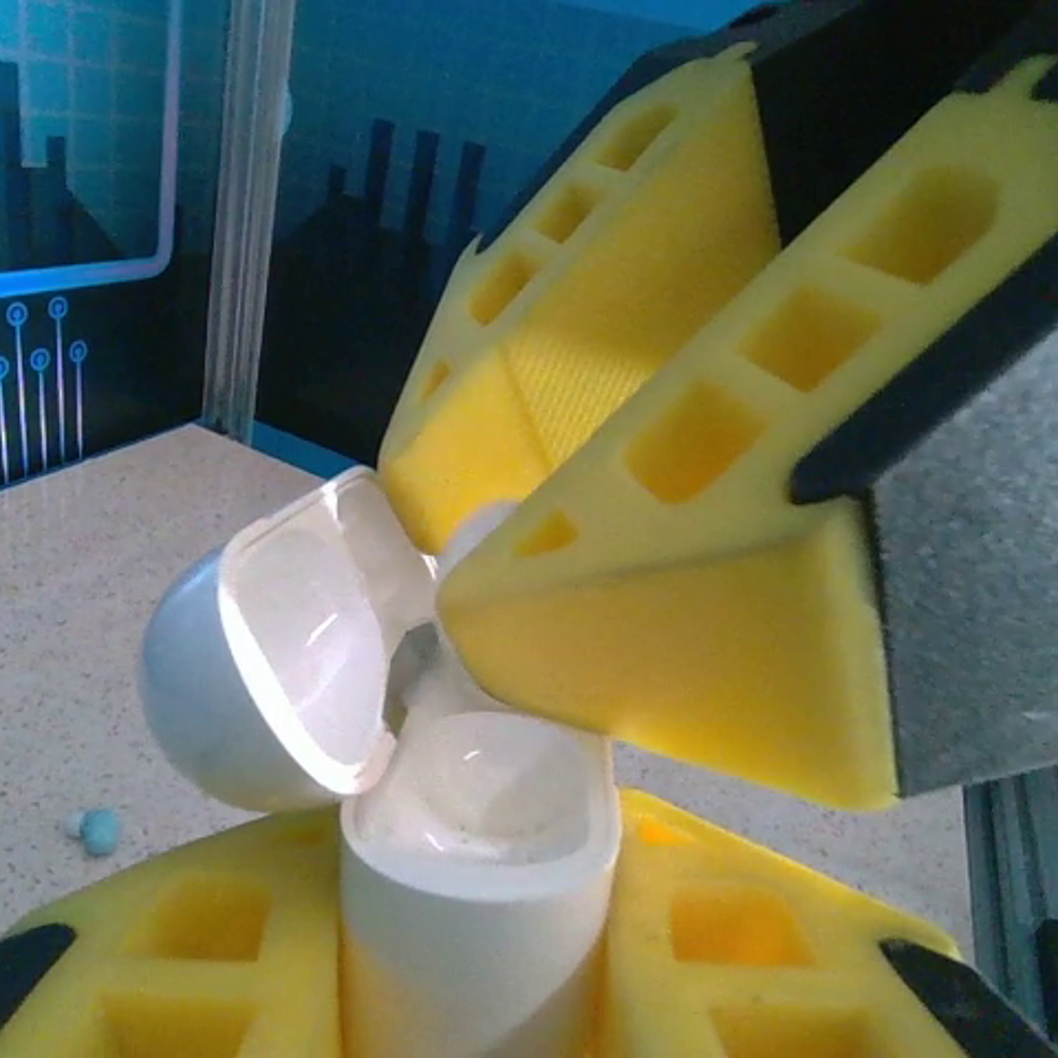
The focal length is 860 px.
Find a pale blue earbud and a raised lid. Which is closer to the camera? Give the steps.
Pale blue earbud: at (98, 829), depth: about 39.2 cm
Raised lid: at (276, 664), depth: about 6.0 cm
Depths: 6.0 < 39.2
Answer: raised lid
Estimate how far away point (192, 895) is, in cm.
6.7
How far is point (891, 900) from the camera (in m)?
0.463
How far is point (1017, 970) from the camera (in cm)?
43.7
